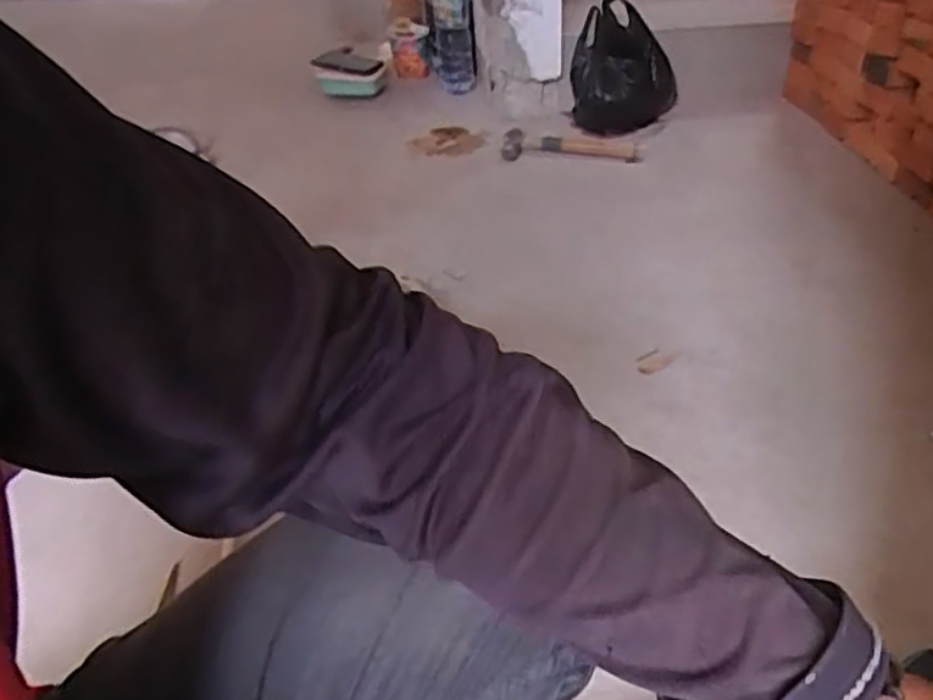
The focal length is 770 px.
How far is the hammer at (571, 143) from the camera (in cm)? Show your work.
Edge pixels: (501, 144), (640, 146)
True span across the view: about 29.4 cm
Span in the image = sqrt((640 - 501)^2 + (146 - 144)^2) = 139 px
Depth = focal length * true span / span in the image = 770 * 29.4 / 139 = 162.9 cm
